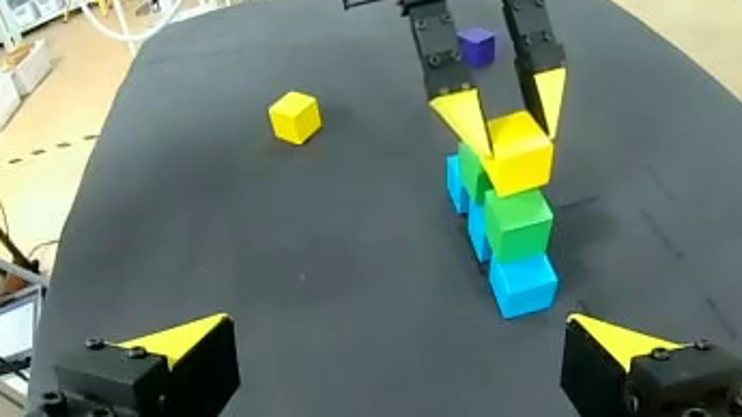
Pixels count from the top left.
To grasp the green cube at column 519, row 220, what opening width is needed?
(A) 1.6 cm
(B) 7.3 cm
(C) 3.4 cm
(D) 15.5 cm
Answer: (C) 3.4 cm
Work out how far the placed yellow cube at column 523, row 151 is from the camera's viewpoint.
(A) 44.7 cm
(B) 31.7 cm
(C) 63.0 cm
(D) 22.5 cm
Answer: (D) 22.5 cm
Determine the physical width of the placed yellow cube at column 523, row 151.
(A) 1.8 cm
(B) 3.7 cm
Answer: (B) 3.7 cm
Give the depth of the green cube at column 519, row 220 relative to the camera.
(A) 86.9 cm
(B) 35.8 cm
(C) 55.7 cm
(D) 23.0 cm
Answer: (D) 23.0 cm
